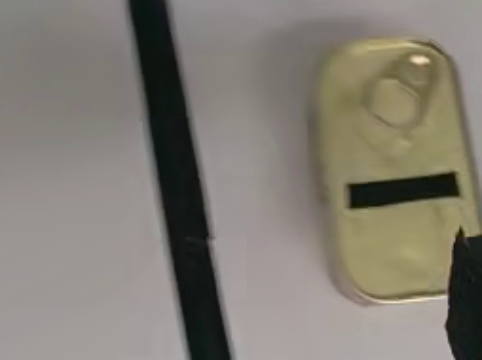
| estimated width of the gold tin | 59 mm |
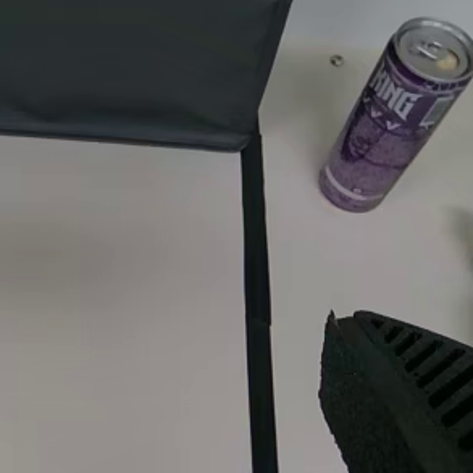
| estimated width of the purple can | 53 mm |
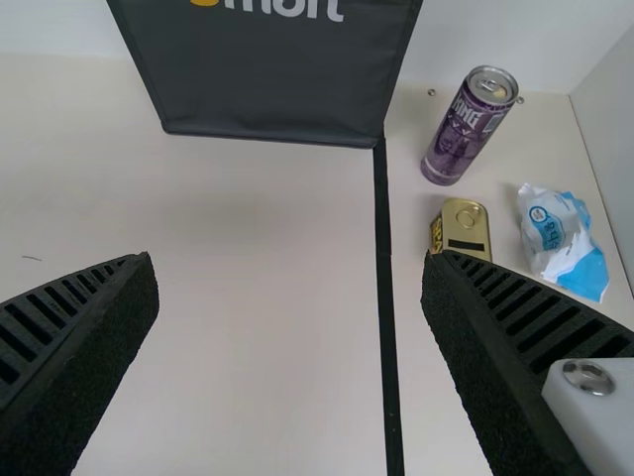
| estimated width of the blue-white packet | 73 mm |
